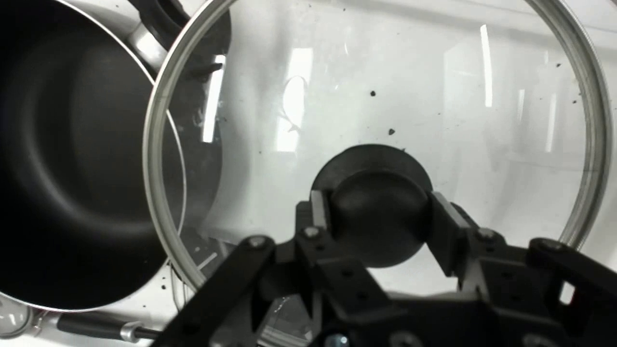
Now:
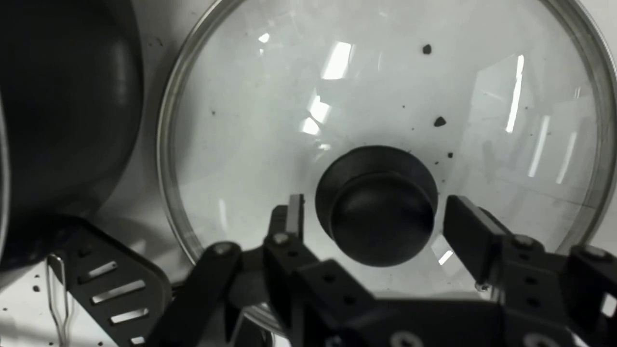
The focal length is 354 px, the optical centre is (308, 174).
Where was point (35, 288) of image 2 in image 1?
[163, 287]
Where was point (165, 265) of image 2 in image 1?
hidden
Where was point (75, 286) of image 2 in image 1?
hidden
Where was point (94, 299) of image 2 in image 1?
hidden
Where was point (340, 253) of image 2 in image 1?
hidden
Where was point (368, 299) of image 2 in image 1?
on the gripper
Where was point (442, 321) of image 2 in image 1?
on the gripper
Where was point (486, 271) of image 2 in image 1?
on the gripper
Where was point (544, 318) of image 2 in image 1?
on the gripper
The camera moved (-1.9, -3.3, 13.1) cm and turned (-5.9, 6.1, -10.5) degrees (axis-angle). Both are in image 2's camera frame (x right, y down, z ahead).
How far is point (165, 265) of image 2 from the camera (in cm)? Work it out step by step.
Same point in image 1: hidden, so can't triangulate
Estimated depth ≈ 24.8 cm
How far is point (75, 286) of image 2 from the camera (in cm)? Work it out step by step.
Same point in image 1: hidden, so can't triangulate
Estimated depth ≈ 22.1 cm
